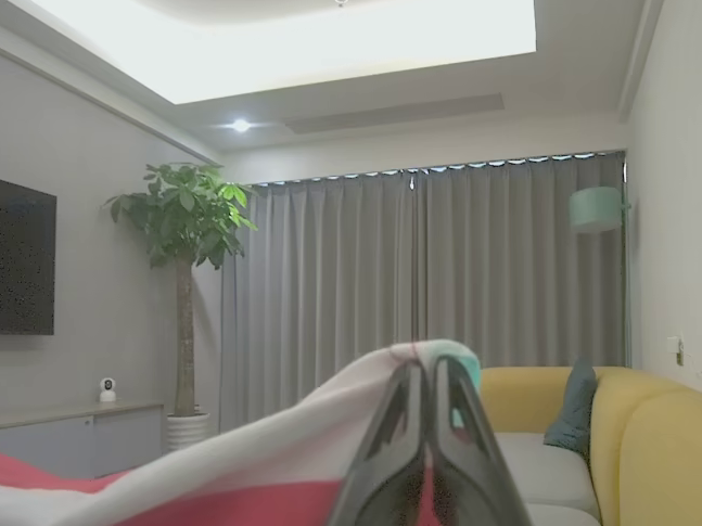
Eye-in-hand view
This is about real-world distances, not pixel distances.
line length the point at 621,317 to the point at 655,264: 3.3 feet
the plant located at 179,228 or the teal pillow located at 571,410 nearer camera: The teal pillow
the point at 639,131 depth (from camera): 9.6 feet
range to the point at 445,216: 12.8 feet
nearer to lens (the point at 686,49 / the point at 621,317): The point at 686,49
depth at the point at 655,332: 7.9 feet
which nearer the point at 655,264 or the point at 7,185: The point at 655,264
estimated 3D distance, the point at 7,185 to the teal pillow located at 571,410: 9.3 feet
